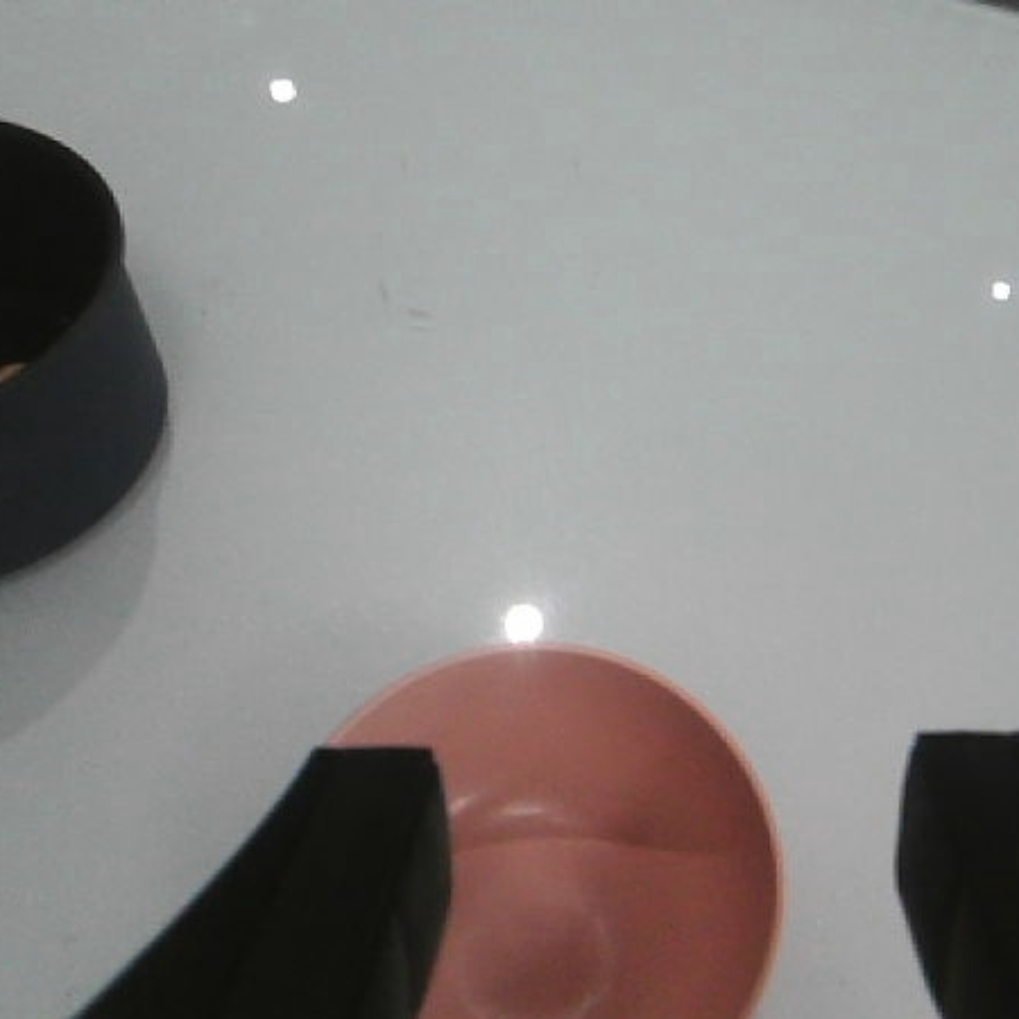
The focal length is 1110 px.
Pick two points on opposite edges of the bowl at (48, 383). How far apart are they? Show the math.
Real size ≈ 15.1 cm
Opposite edges: (47, 139), (47, 553)
Apparent size = 553 - 139 = 414 px
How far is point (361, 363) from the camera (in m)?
0.49
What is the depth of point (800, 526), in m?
0.45
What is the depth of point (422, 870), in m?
0.09
